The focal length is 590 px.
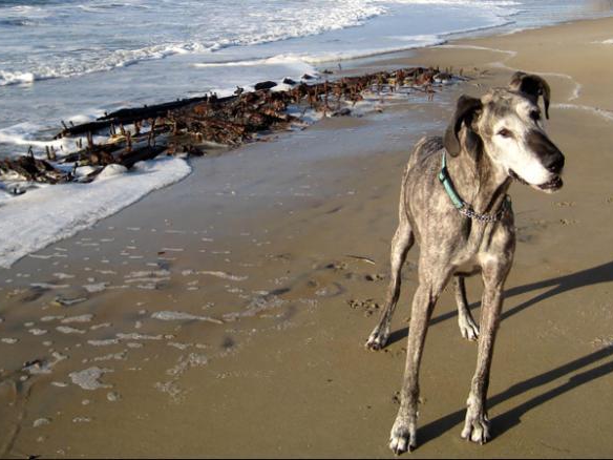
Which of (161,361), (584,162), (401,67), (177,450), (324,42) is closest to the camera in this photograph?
(177,450)

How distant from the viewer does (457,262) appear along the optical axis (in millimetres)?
3395

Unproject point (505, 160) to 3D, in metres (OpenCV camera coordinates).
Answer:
(1.04, -0.37, 3.07)

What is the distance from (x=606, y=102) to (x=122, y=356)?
1042 centimetres

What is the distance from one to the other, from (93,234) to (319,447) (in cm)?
363

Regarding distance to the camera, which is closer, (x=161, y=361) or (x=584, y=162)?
(x=161, y=361)

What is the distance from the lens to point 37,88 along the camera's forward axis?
12.1 metres

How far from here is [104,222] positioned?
6.21 m

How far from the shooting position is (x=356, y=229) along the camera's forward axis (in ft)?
20.3

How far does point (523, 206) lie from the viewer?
21.5 ft

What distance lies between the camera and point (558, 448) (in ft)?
10.6

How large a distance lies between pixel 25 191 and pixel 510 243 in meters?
5.26

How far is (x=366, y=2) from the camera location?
132ft

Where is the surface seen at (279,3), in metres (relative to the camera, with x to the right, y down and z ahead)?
(-1.56, -13.22, 34.30)

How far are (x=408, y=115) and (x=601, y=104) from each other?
11.8 ft

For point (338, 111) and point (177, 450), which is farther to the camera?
point (338, 111)

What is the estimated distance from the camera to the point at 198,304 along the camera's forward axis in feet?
15.5

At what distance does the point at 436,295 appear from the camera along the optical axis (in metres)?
3.46

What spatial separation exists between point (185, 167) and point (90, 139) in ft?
4.52

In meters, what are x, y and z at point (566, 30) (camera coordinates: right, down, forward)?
(10.07, -7.71, 22.61)

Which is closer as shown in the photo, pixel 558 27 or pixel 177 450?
pixel 177 450

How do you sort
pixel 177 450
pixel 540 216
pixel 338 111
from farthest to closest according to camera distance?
1. pixel 338 111
2. pixel 540 216
3. pixel 177 450

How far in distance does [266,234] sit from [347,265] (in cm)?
106
